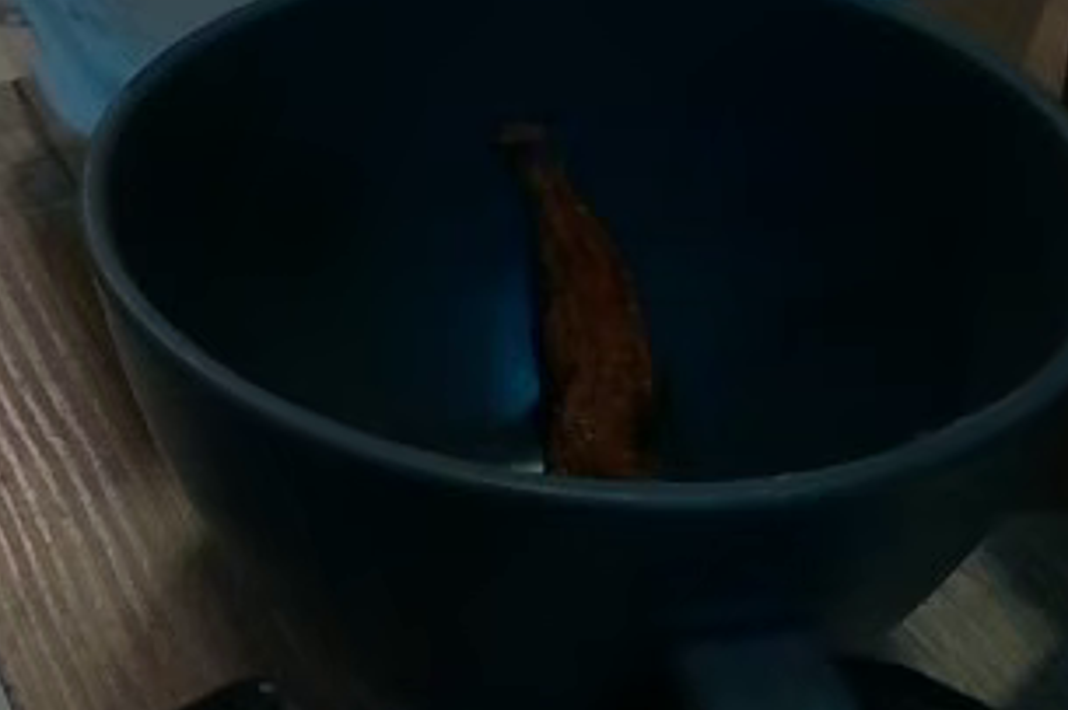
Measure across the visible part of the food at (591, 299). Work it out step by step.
Real size: about 1.2 cm
Edge pixels: (539, 307), (632, 294)
Apparent size = sqrt((632 - 539)^2 + (307 - 294)^2) = 94 px
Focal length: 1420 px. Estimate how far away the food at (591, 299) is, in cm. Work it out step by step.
Distance from the camera = focal length * real size / apparent size = 1420 * 1.2 / 94 = 18.1 cm
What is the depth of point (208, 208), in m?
0.158
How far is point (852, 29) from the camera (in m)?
0.160
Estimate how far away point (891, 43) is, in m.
0.157
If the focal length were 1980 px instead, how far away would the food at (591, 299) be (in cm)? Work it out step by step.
Distance from the camera = focal length * real size / apparent size = 1980 * 1.2 / 94 = 25.3 cm
